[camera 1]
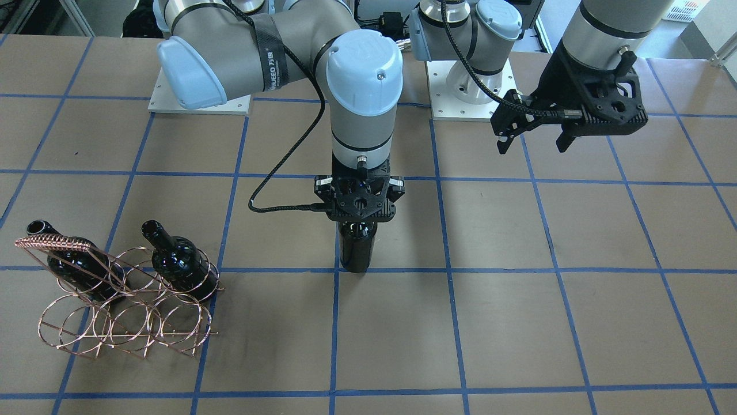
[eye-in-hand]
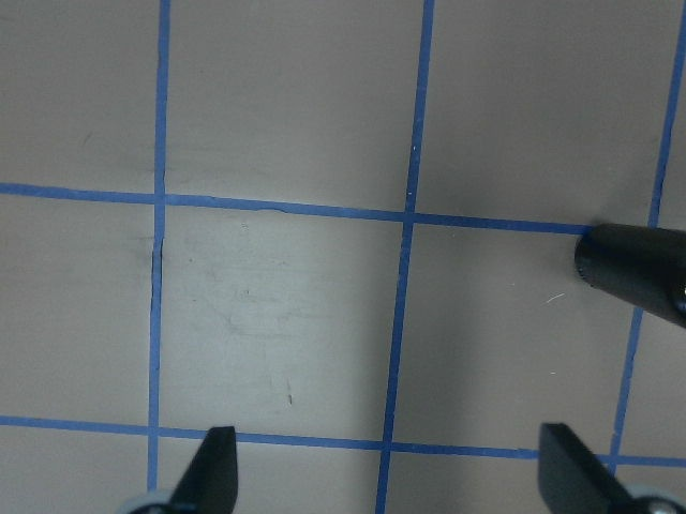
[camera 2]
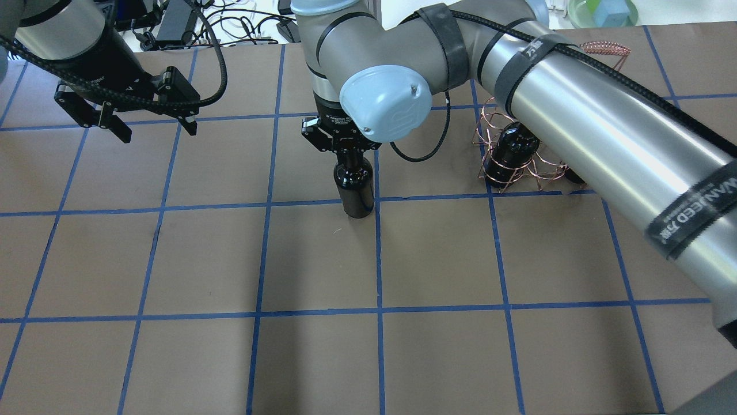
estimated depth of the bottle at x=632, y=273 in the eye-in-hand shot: 384 mm
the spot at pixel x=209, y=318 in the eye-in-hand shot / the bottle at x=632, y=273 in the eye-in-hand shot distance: 379 mm
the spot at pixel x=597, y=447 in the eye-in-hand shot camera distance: 520 mm
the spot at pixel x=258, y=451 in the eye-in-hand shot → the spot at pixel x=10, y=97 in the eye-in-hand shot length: 420 mm
